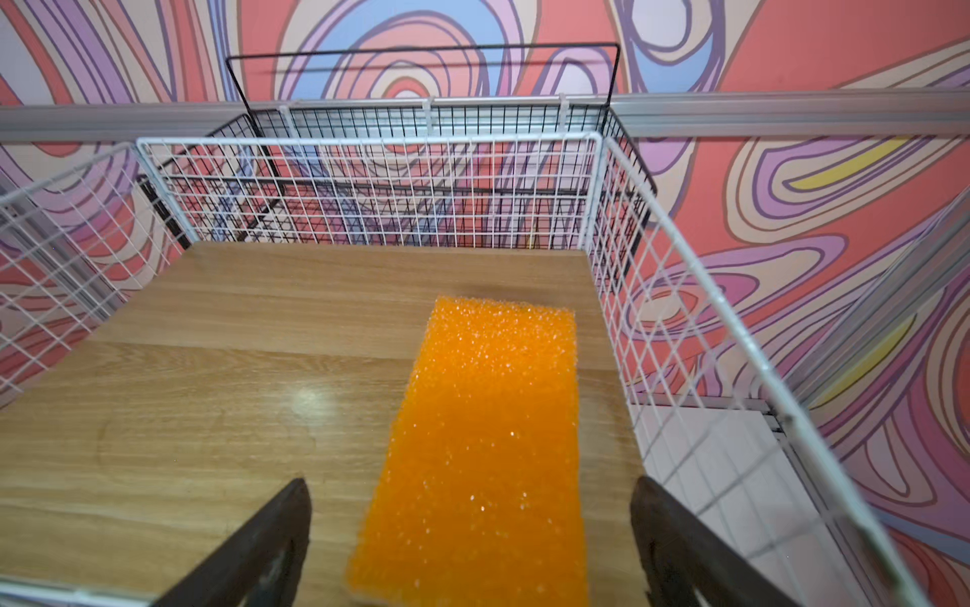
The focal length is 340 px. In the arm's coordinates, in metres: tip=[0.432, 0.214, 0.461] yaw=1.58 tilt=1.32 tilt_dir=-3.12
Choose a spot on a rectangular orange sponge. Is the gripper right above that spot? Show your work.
Rectangular orange sponge: at (473, 525)
Going straight down, the gripper lands at: (464, 519)
Gap right in the image ≈ 0.003 m
Gap up in the image ≈ -0.002 m
Image right, in the arm's axes = (cos(yaw), sin(yaw)) = (cos(1.58), sin(1.58)) = (-0.009, 1.000)
Image up, in the arm's axes = (-sin(yaw), cos(yaw)) = (-1.000, -0.009)
Move = gap right * image right + gap up * image up = 0.003 * (-0.009, 1.000) + (-0.002) * (-1.000, -0.009) = (0.002, 0.003) m
New position = tip + move = (0.432, 0.214) + (0.002, 0.003) = (0.434, 0.217) m
Length of the move = sqrt(0.002^2 + 0.003^2) = 0.004 m
Lined up (within 0.02 m)? 0.004 < 0.02, so yes
